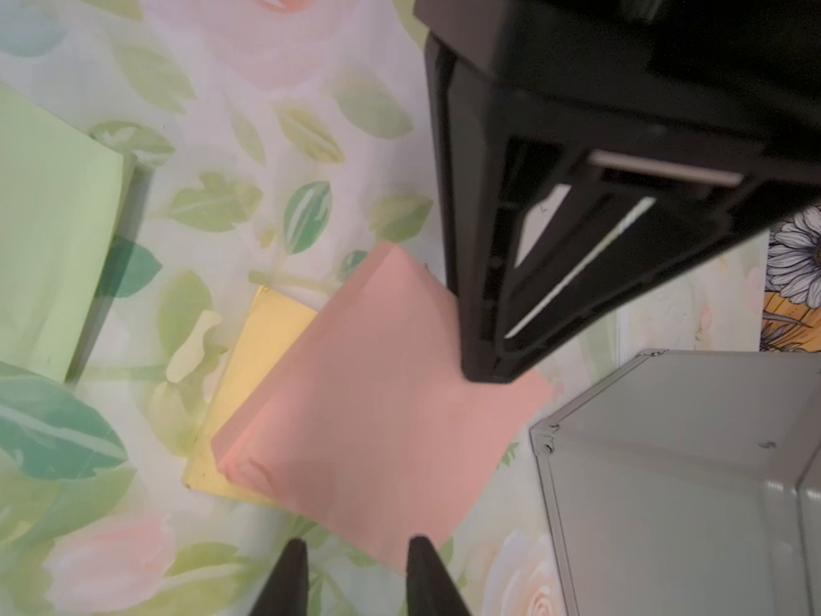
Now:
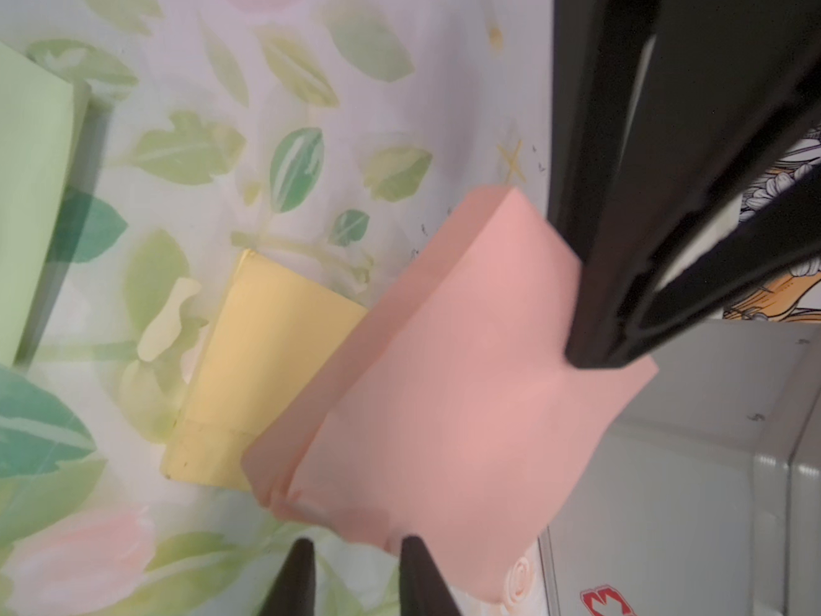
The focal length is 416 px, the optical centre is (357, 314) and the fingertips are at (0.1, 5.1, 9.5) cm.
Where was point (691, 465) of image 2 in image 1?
[704, 495]
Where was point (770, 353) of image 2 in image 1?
[792, 383]
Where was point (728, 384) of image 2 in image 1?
[743, 413]
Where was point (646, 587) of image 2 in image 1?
out of view
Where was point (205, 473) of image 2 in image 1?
[221, 484]
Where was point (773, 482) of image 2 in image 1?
[784, 508]
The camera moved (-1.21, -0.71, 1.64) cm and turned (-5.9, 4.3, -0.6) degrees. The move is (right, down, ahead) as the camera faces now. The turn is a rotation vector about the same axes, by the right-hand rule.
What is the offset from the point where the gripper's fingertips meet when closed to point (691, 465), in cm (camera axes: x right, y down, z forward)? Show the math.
Match in image 1: (704, 495)
Lens distortion: small
Corrected for the turn = (704, 495) rotated by (5.9, -4.3, 0.6) degrees = (641, 441)
Parallax in x = 641 - 691 = -50 px
Pixels from centre = 641 - 357 = 284 px
Depth = (focal length * move right - pixels from centre * move ahead) / parallax = (416 * (-1.21) - 284 * 1.64) / (-50) = (-503.36 - 465.76) / (-50) = -969.12 / (-50) = 19.4 cm
Right of the camera ≈ 15.6 cm
Down from the camera ≈ 6.6 cm
From the fingertips = (right, down, depth) - fingertips = (15.6, 6.6, 19.4) - (0.1, 5.1, 9.5) = (15.5, 1.5, 9.9) cm
Between the fingers? no
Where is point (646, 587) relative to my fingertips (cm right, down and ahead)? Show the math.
Match in image 1: out of view, so can't triangulate
Depth ≈ 23.2 cm
Right of the camera ≈ 16.2 cm
Down from the camera ≈ 14.2 cm
From the fingertips = (right, down, depth) - fingertips = (16.2, 14.2, 23.2) - (0.1, 5.1, 9.5) = (16.1, 9.1, 13.7) cm
Between the fingers? no
